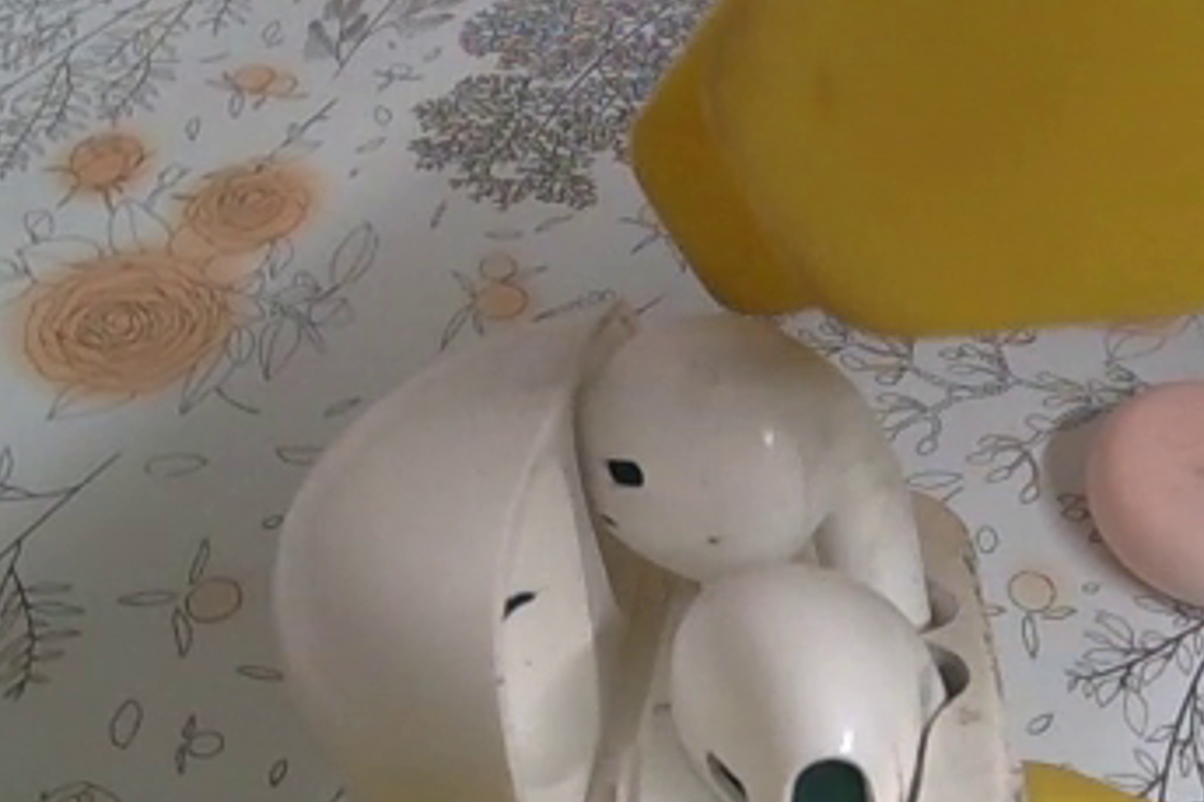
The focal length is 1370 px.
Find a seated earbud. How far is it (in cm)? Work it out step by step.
Position in the image: (803, 684)
Edge pixels: (670, 672), (921, 749)
Apparent size = √((921 − 670)² + (749 − 672)²) = 263 px
Real size ≈ 1.3 cm
Depth = focal length × real size ÷ apparent size = 1370 × 1.3 ÷ 263 = 6.8 cm
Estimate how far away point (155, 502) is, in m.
0.254
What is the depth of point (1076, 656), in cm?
24.9
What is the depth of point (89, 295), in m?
0.290
